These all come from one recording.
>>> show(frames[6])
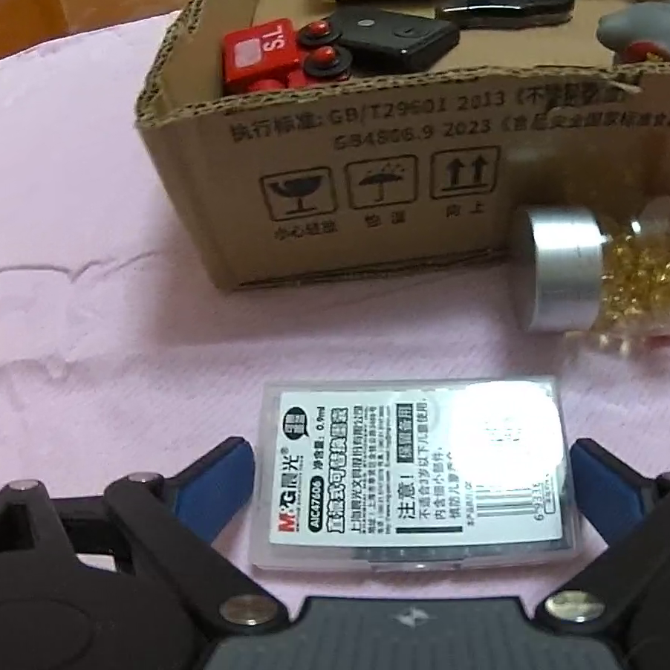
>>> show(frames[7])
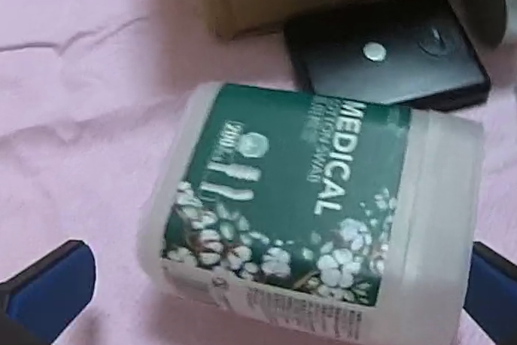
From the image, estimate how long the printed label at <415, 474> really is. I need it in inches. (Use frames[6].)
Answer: 3.0 inches
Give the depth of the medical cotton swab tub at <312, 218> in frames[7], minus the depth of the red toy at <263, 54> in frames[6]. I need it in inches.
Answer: -2.4 inches
